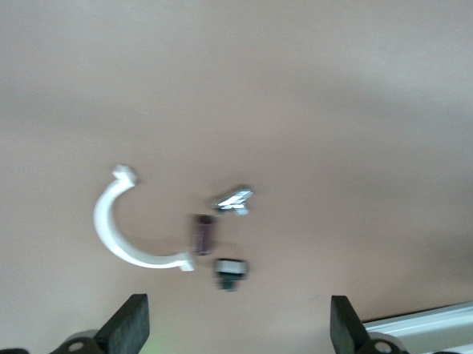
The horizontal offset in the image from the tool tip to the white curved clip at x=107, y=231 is two hundred twenty-five millimetres to the left.
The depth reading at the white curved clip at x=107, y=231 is four hundred seventy-nine millimetres.
